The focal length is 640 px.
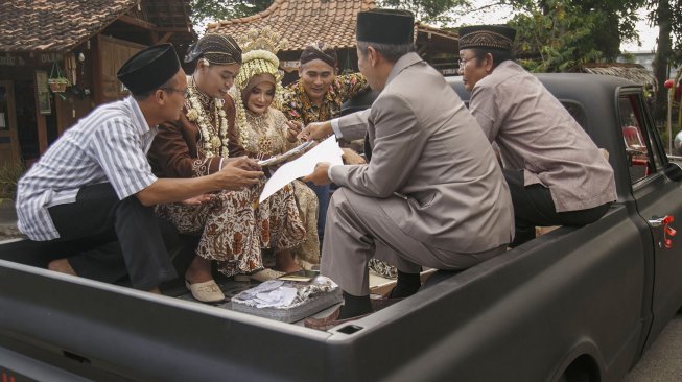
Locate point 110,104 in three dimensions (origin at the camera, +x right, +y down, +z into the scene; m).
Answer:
(-0.92, -0.34, 2.55)

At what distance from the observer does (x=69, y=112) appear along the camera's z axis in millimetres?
12703

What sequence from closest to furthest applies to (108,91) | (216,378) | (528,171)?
(216,378)
(528,171)
(108,91)

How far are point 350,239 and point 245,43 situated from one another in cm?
190

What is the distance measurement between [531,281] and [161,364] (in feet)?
3.59

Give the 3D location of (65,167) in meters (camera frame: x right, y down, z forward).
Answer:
(-1.08, -0.09, 2.50)

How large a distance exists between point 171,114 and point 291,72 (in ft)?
35.0

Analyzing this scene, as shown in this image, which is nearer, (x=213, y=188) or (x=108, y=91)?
(x=213, y=188)

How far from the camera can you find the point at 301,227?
3.31m

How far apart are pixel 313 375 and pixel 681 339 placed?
10.4 feet

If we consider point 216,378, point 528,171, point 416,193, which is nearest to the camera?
point 216,378

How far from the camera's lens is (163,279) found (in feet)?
7.59

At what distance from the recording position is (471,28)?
3168mm

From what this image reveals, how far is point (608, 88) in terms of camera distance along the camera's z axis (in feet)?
10.1

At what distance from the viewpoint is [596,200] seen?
2555mm

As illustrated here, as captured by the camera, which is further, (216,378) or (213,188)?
(213,188)

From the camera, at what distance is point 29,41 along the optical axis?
34.8 ft

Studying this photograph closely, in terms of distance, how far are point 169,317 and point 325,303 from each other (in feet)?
3.64

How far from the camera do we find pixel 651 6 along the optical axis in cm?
1631

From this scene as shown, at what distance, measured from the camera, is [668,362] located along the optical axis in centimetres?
343

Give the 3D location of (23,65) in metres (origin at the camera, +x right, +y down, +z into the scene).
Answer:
(-6.01, -2.38, 12.11)

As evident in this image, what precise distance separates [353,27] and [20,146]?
739 cm

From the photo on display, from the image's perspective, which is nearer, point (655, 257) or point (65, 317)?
point (65, 317)
